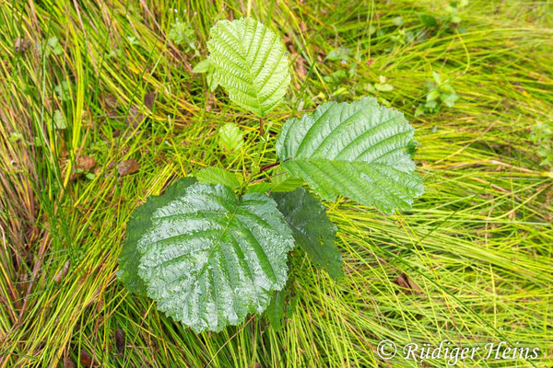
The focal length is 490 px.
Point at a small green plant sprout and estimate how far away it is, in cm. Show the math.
Position in the image: (270, 202)
Edge pixels: (162, 310), (361, 97)
Apparent size = √((361 − 162)² + (310 − 97)²) = 291 px
Physical size ≈ 16.4 cm
Depth = focal length × physical size / apparent size = 490 × 16.4 / 291 = 27.6 cm
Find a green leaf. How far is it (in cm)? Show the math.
Position in the image: (213, 256)
Edge pixels: (141, 278), (290, 232)
Apparent size = √((290 − 141)² + (278 − 232)²) = 156 px
Physical size ≈ 8.5 cm
Depth = focal length × physical size / apparent size = 490 × 8.5 / 156 = 26.7 cm
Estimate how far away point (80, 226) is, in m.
0.390
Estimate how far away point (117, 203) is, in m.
0.393
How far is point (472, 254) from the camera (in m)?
0.414
